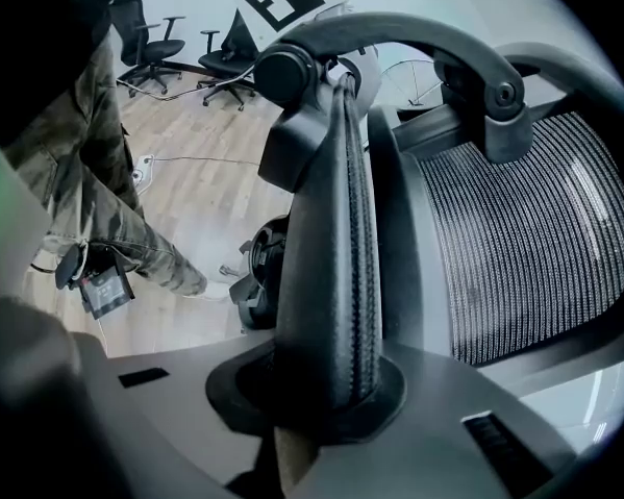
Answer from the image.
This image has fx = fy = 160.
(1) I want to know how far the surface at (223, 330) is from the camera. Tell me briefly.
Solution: In this image, the depth of the surface at (223, 330) is roughly 0.801 m.
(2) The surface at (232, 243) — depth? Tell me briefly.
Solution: The surface at (232, 243) lies at roughly 0.963 m from the camera.
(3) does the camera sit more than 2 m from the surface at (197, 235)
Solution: No.
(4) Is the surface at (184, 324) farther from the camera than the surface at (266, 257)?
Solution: Yes.
